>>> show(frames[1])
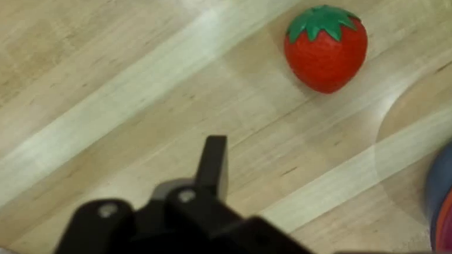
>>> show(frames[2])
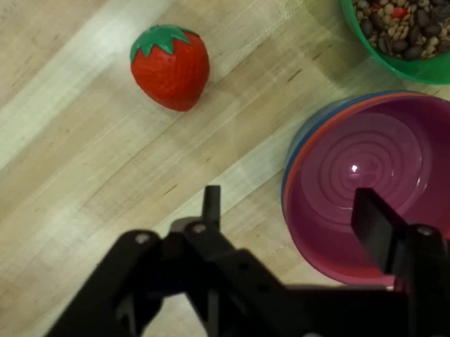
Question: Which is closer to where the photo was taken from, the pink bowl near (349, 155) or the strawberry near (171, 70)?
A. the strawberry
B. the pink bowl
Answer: A

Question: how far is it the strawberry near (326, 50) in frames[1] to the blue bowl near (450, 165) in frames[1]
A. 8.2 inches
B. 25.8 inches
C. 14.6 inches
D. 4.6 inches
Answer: D

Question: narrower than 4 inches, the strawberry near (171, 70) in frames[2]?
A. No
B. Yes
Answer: B

